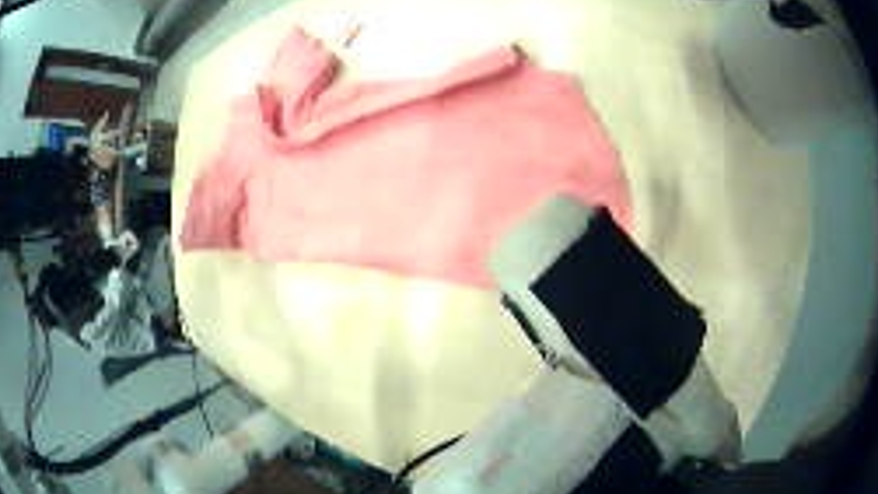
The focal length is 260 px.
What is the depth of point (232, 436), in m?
0.34
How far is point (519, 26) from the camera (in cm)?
22.2
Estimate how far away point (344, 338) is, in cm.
33.3
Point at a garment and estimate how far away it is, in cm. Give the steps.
Location: (386, 173)
Edges: (398, 272), (424, 77)
Apparent size = √((424 - 398)² + (272 - 77)²) = 197 px
True size ≈ 19.7 cm
Depth = focal length · true size / apparent size = 260 · 19.7 / 197 = 26.0 cm
